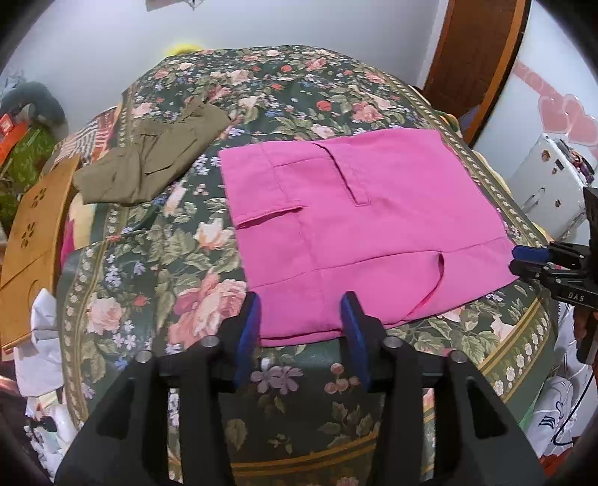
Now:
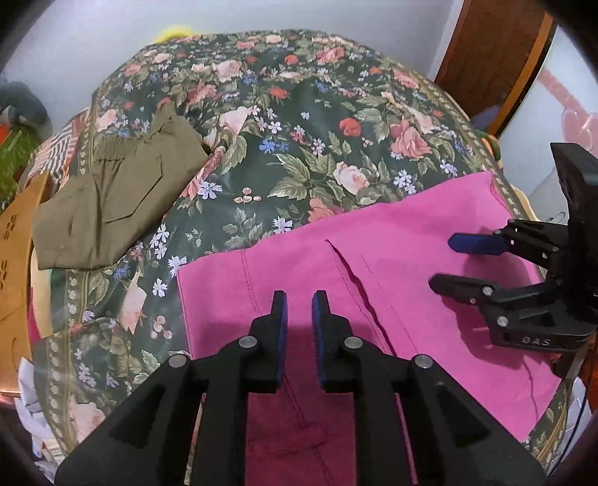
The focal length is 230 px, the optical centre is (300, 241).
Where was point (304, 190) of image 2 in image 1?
[291, 132]
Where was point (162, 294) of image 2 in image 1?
[205, 175]
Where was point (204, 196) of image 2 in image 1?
[233, 134]
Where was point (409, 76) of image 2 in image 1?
[377, 75]
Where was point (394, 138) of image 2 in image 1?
[355, 111]
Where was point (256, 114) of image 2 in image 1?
[263, 97]
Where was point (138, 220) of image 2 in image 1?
[176, 167]
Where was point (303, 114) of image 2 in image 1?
[292, 99]
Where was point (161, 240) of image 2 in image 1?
[201, 162]
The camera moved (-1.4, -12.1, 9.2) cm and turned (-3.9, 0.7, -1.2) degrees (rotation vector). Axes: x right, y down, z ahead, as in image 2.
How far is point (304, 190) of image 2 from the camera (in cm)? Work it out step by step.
Match in image 1: (291, 132)
Lens distortion: too large to triangulate
Depth: about 17.4 cm
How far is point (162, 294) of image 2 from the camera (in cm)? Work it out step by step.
Match in image 1: (205, 175)
Lens distortion: too large to triangulate
Depth: about 12.4 cm
